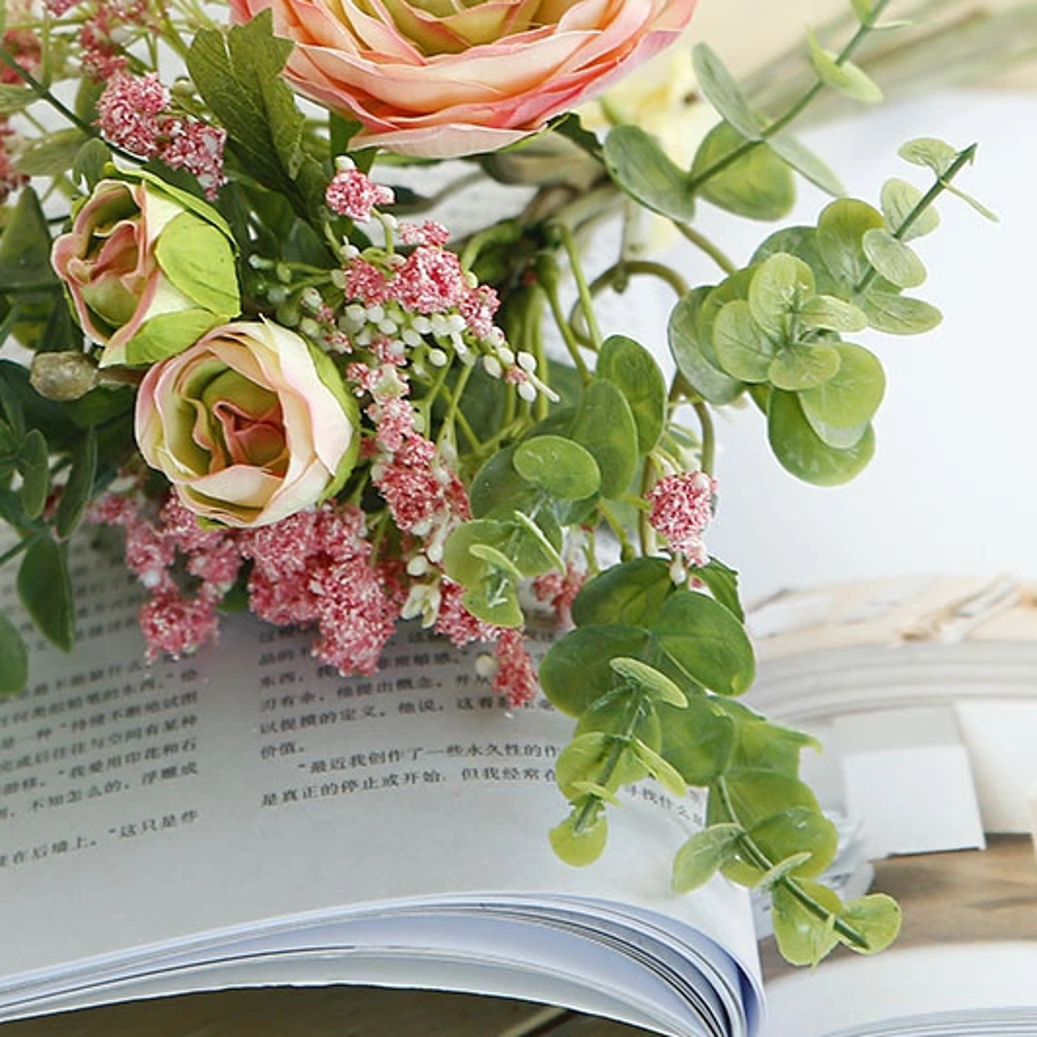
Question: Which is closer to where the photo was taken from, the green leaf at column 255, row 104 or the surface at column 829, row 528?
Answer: Pretty sure it's the green leaf at column 255, row 104.

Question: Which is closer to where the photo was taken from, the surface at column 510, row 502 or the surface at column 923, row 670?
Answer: Pretty sure it's the surface at column 510, row 502.

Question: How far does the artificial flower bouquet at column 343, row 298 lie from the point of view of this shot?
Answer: Somewhere near 50.6 centimeters.

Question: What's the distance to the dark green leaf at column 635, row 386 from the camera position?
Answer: Roughly 50.7 centimeters from the viewpoint.

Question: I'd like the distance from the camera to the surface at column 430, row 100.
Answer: The camera is 48.5 centimeters from the surface at column 430, row 100.

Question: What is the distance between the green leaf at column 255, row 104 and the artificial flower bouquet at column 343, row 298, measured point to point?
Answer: Just about 3.5 centimeters.

